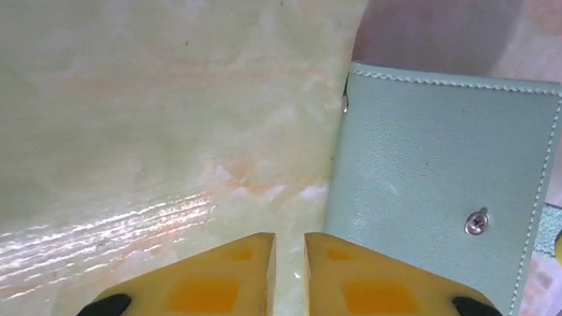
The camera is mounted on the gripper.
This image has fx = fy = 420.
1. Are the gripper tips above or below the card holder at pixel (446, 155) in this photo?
Below
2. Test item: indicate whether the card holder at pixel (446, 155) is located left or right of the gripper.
Right
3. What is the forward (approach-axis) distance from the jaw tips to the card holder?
Roughly 4.8cm
